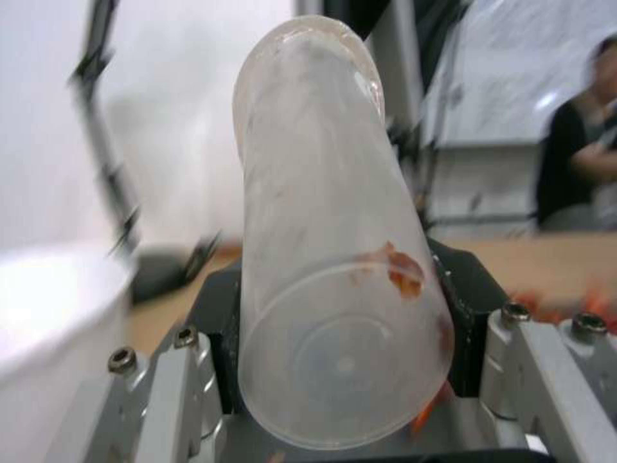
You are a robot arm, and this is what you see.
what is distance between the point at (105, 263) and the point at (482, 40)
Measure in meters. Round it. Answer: 2.56
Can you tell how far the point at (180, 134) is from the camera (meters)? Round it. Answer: 0.61
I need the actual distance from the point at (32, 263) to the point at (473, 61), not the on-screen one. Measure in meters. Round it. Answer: 2.56
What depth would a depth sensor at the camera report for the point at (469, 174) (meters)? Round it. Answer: 2.58
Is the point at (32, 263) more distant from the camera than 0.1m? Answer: Yes
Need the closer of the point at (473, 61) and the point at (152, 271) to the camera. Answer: point at (152, 271)
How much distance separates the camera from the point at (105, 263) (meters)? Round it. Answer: 0.33
